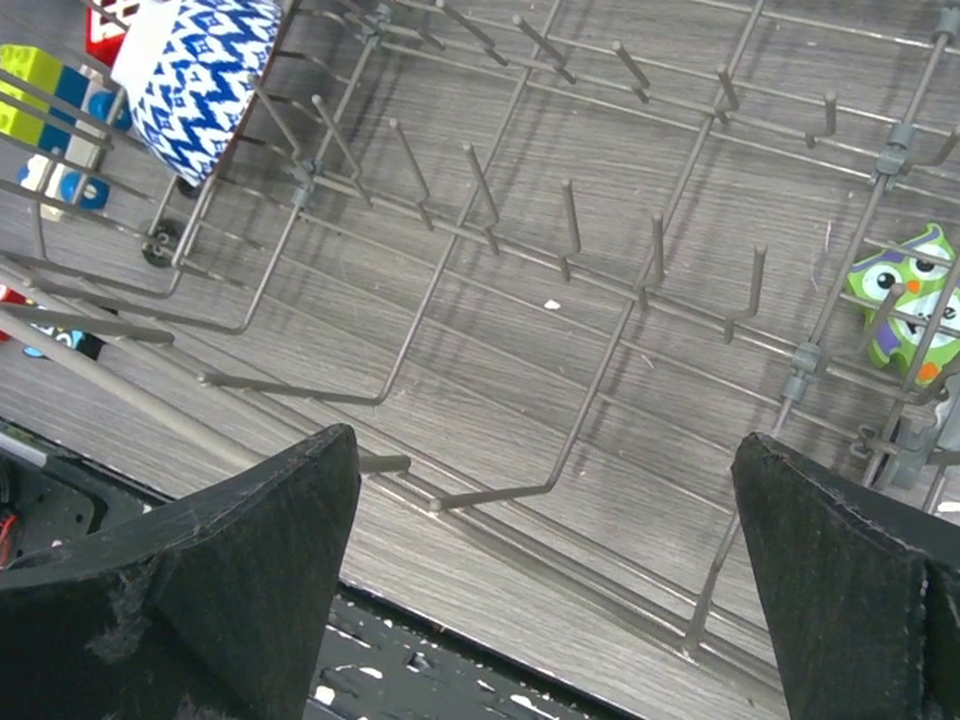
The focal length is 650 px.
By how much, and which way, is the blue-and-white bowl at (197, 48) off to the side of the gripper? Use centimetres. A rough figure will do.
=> left by 18 centimetres
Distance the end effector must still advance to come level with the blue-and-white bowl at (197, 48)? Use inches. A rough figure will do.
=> ~10 inches
